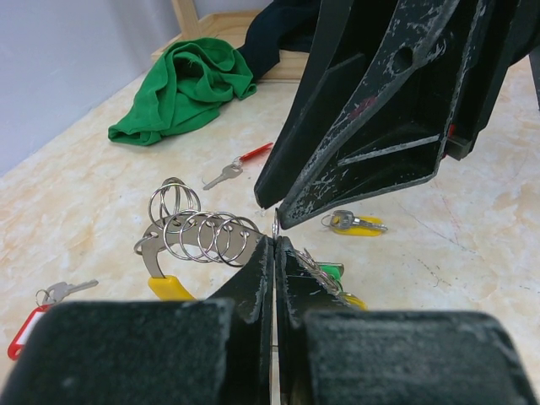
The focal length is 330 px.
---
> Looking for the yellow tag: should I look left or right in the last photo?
left
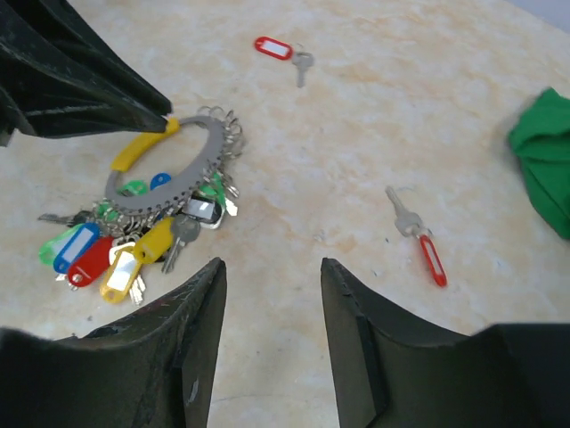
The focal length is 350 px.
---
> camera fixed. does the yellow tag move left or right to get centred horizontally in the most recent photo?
right
